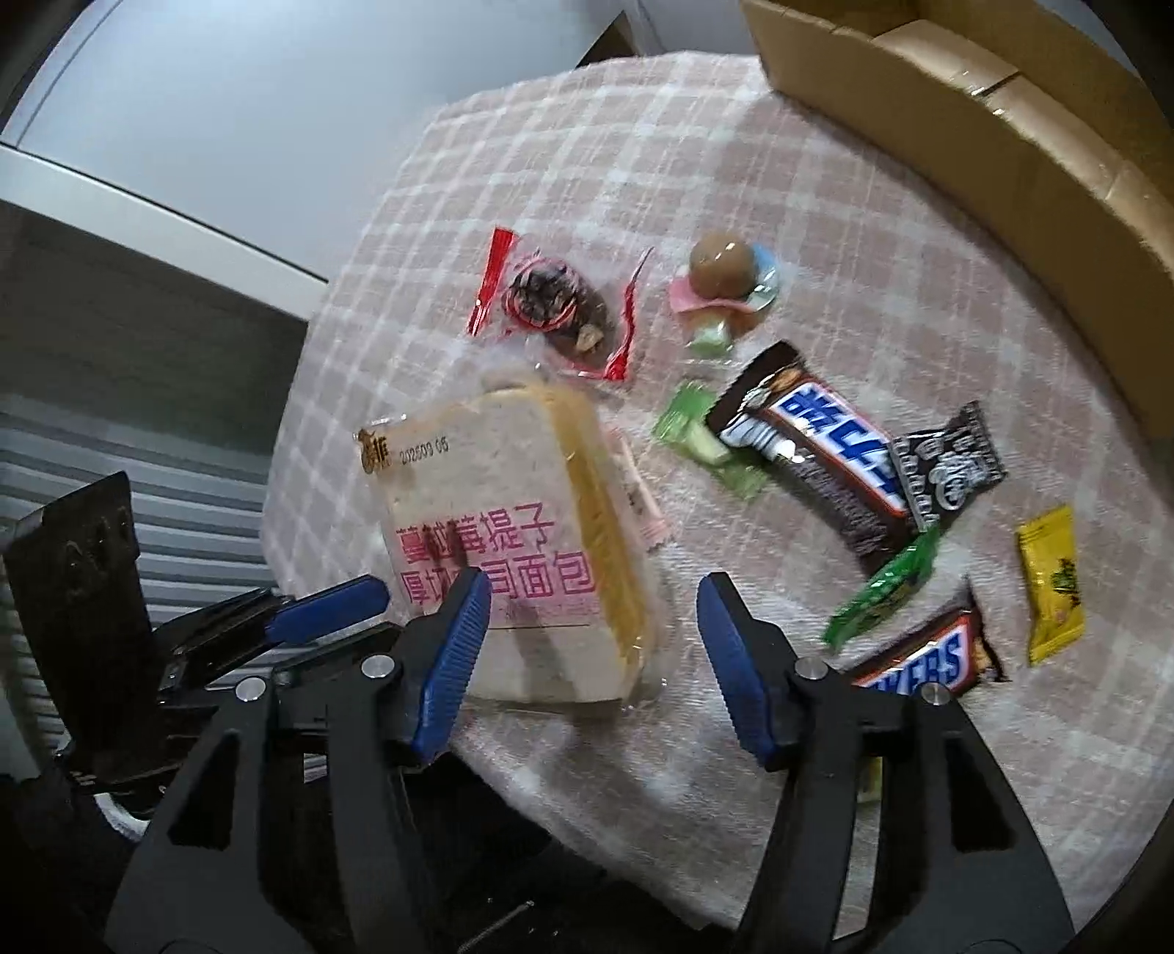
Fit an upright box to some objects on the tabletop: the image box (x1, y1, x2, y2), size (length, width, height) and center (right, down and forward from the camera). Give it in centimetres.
1. green candy wrapper: [822, 524, 940, 651], [4.5, 1.5, 2.0], [8.7, 3.4, 10.9] cm
2. red clear snack packet: [467, 227, 651, 382], [9.0, 6.4, 2.7], [-1.7, -8.2, 18.3] cm

